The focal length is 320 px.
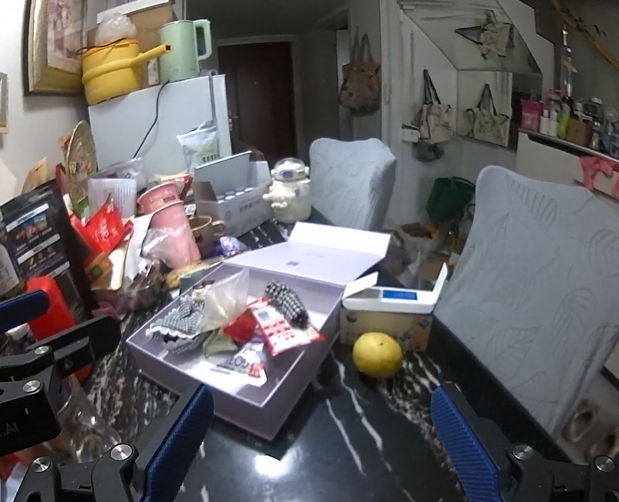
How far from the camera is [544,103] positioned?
49.14 inches

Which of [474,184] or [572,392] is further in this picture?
[474,184]

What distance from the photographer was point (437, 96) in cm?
192.5

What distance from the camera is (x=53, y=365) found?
86mm

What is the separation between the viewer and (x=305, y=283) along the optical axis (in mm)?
458

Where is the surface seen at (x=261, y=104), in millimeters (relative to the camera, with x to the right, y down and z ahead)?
(-591, -1824, 3604)

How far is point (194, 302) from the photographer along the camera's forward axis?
43.0cm

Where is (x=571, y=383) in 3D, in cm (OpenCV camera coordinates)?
(45.7, 21.1, 37.3)

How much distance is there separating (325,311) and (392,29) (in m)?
2.013

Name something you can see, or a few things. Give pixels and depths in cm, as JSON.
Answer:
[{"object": "small white box", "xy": [389, 315], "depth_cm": 37.2}, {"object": "rolled checked cloth", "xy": [286, 299], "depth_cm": 37.4}, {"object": "yellow fruit", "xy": [377, 354], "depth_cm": 32.7}, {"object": "open lilac box", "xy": [273, 412], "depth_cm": 27.9}, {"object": "padded chair", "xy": [546, 307], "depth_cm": 45.6}]

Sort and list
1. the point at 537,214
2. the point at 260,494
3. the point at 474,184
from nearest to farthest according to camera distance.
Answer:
the point at 260,494
the point at 537,214
the point at 474,184

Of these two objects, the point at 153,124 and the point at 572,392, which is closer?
the point at 572,392

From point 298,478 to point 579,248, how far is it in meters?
0.579

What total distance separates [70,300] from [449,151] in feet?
7.830

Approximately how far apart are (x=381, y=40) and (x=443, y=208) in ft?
4.031

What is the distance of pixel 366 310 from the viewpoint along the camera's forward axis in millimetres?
379

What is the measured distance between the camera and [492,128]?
2.084 m

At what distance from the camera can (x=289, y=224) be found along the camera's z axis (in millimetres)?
816
